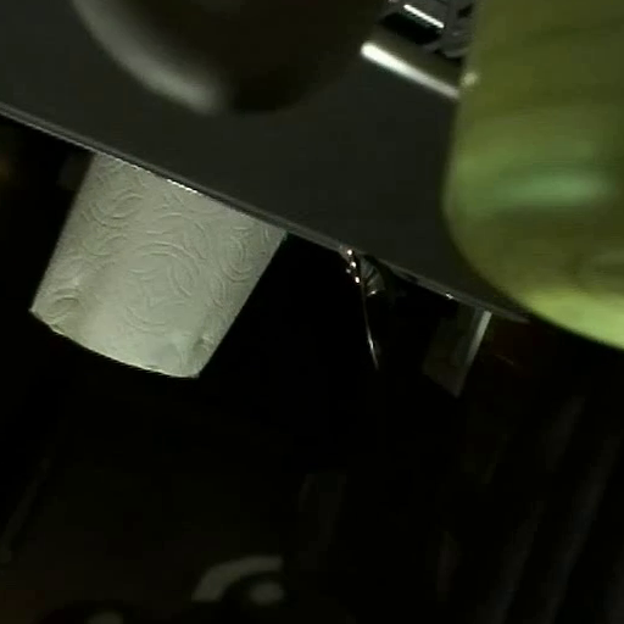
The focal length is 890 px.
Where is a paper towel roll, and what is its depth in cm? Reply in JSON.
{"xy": [163, 254], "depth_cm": 59.3}
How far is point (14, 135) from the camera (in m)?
1.39
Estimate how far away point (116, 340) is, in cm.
60.3
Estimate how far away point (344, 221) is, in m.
0.45
